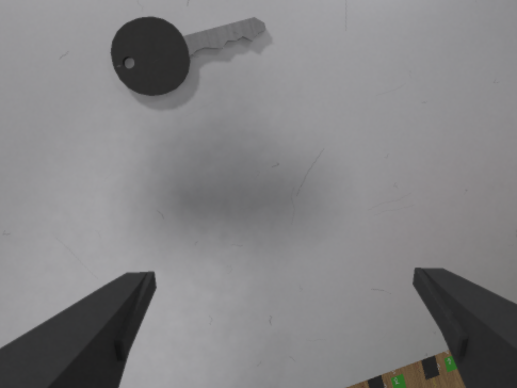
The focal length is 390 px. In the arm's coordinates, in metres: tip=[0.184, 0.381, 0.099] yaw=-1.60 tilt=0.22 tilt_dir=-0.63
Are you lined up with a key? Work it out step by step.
Key: pixel (167, 50)
Going straight down, the gripper lands at: (263, 229)
Gap right in the image ≈ -0.034 m
Gap up in the image ≈ 0.068 m
Image right, in the arm's axes = (cos(yaw), sin(yaw)) = (cos(-1.60), sin(-1.60)) = (-0.029, -1.000)
Image up, in the arm's axes = (-sin(yaw), cos(yaw)) = (1.000, -0.029)
Move = gap right * image right + gap up * image up = -0.034 * (-0.029, -1.000) + 0.068 * (1.000, -0.029) = (0.069, 0.032) m
New position = tip + move = (0.184, 0.381) + (0.069, 0.032) = (0.253, 0.413) m
Length of the move = sqrt(0.069^2 + 0.032^2) = 0.076 m
Lined up (within 0.02 m)? 0.076 >= 0.02, so no
